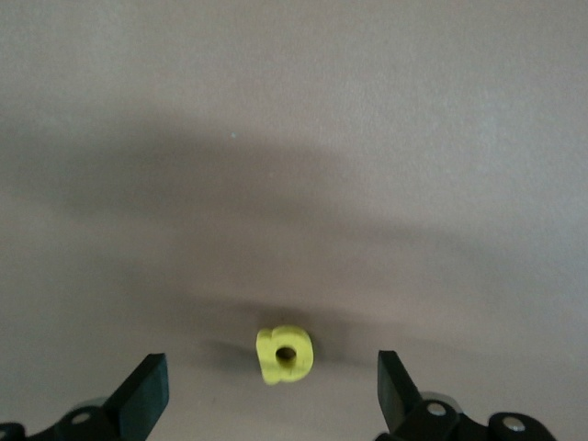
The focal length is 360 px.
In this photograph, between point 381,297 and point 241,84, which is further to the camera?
point 381,297

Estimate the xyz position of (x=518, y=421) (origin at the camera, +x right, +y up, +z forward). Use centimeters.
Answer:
(5.9, -5.3, 9.5)

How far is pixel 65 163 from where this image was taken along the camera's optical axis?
0.482ft

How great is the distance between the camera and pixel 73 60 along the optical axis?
13.8cm

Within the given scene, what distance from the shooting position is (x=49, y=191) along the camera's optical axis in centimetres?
14.9

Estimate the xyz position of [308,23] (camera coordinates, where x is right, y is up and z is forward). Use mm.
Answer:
(4, 78, 137)

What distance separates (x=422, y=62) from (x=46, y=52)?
0.147 metres

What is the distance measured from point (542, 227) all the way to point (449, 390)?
0.090 meters

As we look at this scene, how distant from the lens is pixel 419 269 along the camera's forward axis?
16.0cm

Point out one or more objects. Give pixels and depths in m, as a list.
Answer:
- yellow round-bowled letter (286, 355): 0.167 m

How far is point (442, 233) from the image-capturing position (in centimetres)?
15.7

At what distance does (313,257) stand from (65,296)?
11.4 cm

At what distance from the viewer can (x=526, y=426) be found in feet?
0.303

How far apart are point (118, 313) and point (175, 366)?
0.037 metres

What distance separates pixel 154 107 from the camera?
5.62 inches

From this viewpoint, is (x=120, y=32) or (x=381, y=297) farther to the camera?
(x=381, y=297)

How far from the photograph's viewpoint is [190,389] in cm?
17.2

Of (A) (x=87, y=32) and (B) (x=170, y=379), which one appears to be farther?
(B) (x=170, y=379)
